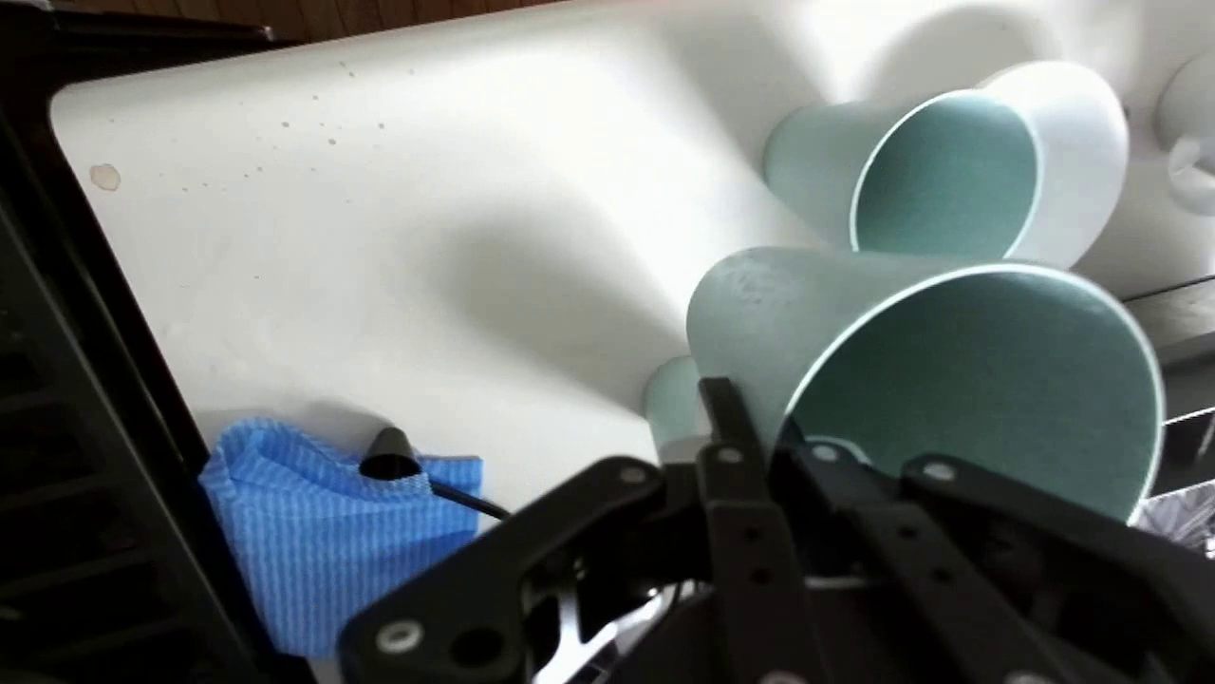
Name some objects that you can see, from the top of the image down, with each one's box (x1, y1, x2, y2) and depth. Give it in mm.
- white cup: [979, 61, 1130, 268]; 398 mm
- blue striped cloth: [198, 419, 481, 657]; 423 mm

